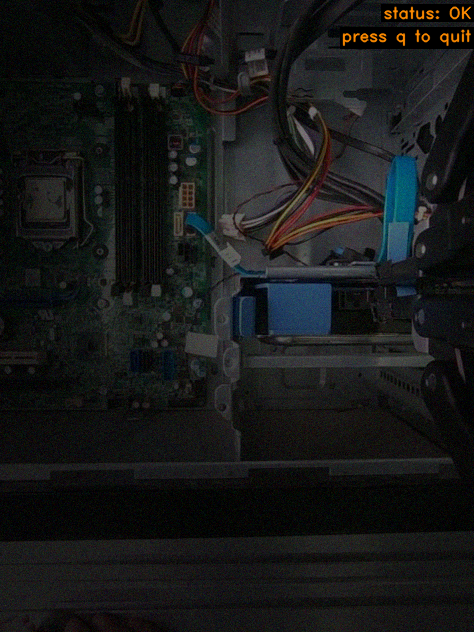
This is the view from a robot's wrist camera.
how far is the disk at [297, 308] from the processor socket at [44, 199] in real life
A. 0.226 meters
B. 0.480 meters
A

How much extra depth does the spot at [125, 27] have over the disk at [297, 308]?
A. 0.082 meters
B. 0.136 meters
B

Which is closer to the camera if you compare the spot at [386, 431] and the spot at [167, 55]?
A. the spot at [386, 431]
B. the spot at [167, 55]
A

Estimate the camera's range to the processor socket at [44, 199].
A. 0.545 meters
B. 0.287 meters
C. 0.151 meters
B

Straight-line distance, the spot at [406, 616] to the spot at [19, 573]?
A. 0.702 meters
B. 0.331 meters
B

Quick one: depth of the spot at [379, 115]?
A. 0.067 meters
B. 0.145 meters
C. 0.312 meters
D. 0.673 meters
C

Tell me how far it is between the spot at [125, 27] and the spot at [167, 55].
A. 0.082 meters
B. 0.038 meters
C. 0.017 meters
B

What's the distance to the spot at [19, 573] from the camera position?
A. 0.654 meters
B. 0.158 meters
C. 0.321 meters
C

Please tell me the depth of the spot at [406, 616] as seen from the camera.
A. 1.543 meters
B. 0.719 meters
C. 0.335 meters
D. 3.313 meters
C

